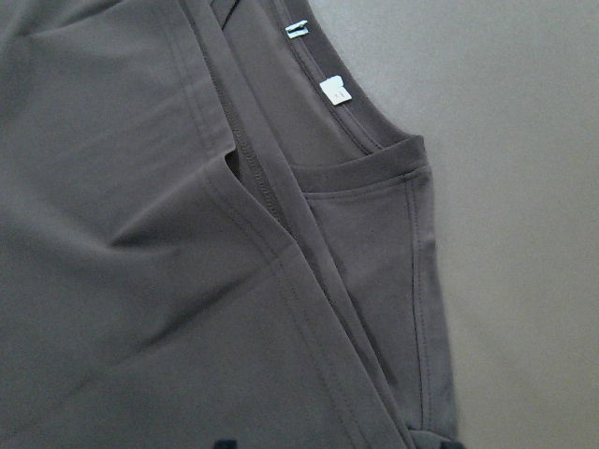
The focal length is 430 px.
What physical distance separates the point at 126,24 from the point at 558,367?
344 mm

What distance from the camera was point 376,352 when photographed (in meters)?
0.219

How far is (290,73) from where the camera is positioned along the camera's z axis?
0.274 m

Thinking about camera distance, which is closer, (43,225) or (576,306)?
(576,306)

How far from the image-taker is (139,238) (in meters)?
0.261

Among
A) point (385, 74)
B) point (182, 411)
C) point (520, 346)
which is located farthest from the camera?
point (385, 74)

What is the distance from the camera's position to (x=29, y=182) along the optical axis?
292 mm

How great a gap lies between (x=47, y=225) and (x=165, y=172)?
8.5cm

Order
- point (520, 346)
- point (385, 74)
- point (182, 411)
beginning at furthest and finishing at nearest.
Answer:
1. point (385, 74)
2. point (182, 411)
3. point (520, 346)

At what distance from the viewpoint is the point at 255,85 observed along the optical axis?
0.912 ft

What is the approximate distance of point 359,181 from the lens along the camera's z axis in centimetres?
24.5

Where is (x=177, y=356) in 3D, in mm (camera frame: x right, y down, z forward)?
(-68, 74, 238)

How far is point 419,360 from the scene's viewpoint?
214mm

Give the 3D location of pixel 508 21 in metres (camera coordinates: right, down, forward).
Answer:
(0.123, -0.119, 0.254)

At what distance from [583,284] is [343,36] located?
19.6 cm

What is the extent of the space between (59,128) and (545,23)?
12.51 inches

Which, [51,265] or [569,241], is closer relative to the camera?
[569,241]

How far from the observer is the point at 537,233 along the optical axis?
0.219m

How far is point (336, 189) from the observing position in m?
0.247

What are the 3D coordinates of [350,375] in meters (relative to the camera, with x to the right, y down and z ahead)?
(0.025, 0.077, 0.218)

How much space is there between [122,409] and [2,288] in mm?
114

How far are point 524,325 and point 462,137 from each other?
10.4 cm
